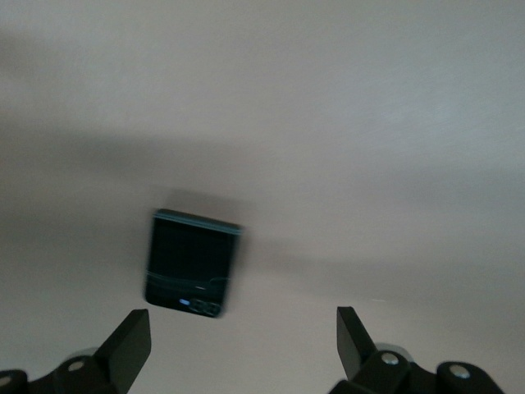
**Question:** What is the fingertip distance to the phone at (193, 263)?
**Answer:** 111mm

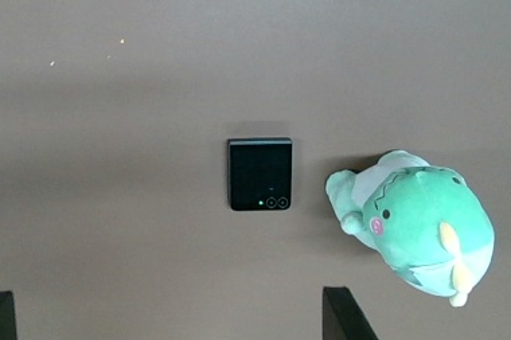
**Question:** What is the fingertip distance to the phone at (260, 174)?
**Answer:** 429mm

